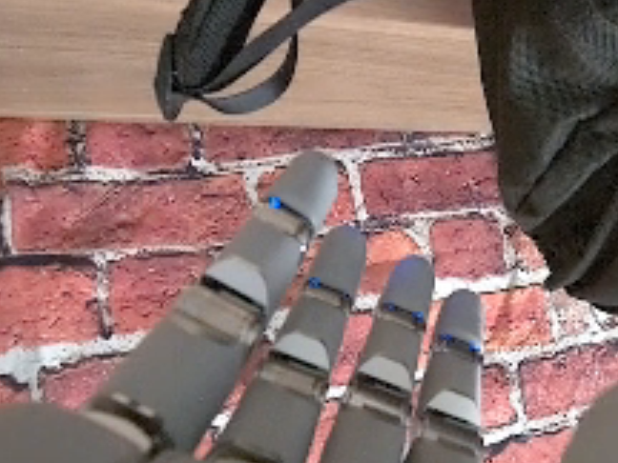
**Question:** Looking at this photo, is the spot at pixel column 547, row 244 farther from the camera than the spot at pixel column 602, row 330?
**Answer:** nope

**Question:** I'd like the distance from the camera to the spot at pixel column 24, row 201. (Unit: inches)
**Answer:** 21.9 inches

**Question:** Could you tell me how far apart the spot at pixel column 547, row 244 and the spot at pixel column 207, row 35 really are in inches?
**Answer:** 7.7 inches

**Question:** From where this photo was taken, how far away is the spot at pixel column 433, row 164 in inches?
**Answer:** 24.9 inches

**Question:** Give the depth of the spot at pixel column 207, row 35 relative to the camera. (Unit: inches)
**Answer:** 13.3 inches

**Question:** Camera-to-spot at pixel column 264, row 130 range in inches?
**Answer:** 24.5 inches

